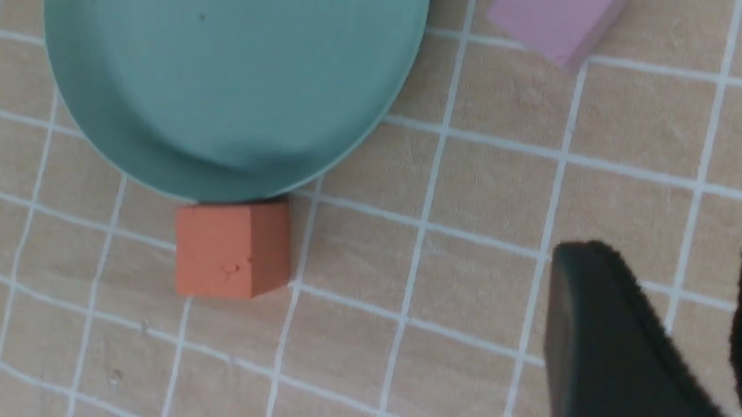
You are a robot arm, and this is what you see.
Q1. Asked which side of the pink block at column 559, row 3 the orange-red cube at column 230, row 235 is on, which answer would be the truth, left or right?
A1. left

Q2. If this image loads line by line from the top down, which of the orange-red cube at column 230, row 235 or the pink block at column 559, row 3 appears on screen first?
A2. the pink block

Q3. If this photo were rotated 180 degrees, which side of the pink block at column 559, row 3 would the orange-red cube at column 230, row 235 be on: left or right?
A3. right

